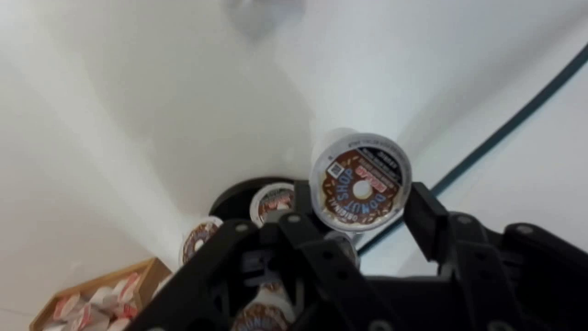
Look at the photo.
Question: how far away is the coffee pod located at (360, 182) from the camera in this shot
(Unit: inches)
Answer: 6.2 in.

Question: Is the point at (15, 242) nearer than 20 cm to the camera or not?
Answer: No.

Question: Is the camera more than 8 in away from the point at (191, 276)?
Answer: No.

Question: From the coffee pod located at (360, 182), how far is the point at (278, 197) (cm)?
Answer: 13.1 cm.

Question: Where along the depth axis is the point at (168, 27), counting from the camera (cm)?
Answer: 25.5 cm.

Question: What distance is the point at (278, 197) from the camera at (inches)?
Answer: 11.0 in.

